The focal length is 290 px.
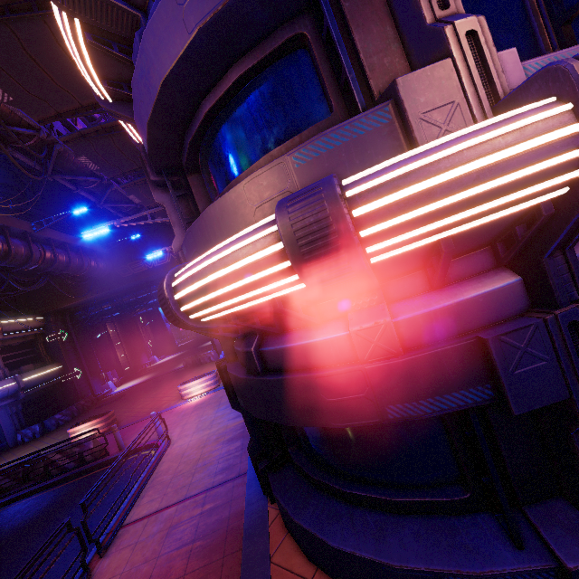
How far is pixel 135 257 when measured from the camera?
88.7 ft

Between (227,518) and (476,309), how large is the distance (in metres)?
6.27

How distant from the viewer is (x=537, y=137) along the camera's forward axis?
78.4 inches

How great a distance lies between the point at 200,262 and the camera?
3.08 m

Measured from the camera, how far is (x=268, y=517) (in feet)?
18.2

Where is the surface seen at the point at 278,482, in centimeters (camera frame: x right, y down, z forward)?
(-21, 357, 535)

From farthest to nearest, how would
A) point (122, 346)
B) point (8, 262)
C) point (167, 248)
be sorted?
point (122, 346)
point (8, 262)
point (167, 248)

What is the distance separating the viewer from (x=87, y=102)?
10359mm

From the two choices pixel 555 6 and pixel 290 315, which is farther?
pixel 555 6

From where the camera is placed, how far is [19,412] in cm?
2159

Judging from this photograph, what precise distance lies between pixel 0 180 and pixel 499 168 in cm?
3526

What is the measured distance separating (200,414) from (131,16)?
13.0 meters

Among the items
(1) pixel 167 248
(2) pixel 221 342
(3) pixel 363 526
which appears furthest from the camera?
(1) pixel 167 248

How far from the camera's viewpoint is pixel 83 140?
39.5 feet

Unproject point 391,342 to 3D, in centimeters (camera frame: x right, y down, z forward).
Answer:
(104, 54, 295)

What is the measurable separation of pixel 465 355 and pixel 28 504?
1546 cm

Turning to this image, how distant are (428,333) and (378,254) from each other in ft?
3.80

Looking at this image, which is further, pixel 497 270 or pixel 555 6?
pixel 555 6

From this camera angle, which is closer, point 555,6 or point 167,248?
point 555,6

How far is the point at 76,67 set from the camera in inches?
353

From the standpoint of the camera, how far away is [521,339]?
8.47ft

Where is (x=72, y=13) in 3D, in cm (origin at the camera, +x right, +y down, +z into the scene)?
(-301, -384, 403)

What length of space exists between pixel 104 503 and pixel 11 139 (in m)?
15.0
